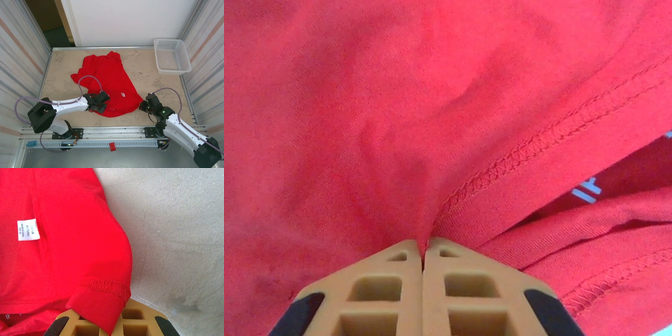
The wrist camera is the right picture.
| offset from gripper axis to the t-shirt at (365, 90) (m) | left: 0.019 and up: 0.040 |
| end effector to the t-shirt at (365, 90) axial (m) | 0.032 |
